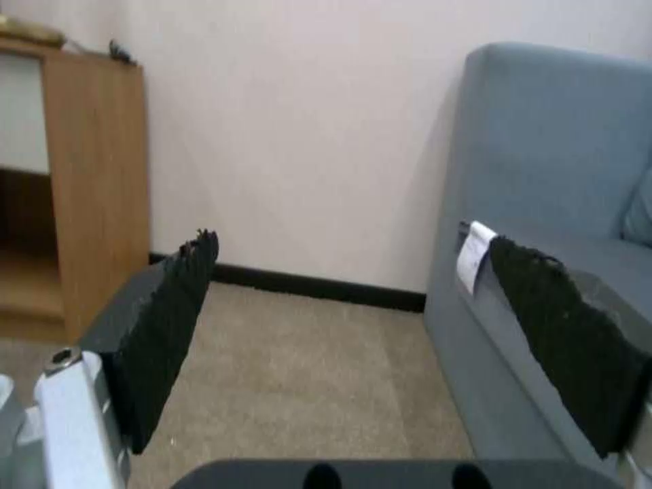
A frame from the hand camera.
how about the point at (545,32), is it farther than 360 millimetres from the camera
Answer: Yes.
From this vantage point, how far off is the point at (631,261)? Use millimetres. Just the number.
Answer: 547
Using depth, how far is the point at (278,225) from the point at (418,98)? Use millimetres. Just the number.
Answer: 467
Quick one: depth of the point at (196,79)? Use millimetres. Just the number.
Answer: 873
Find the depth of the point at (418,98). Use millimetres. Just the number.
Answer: 879
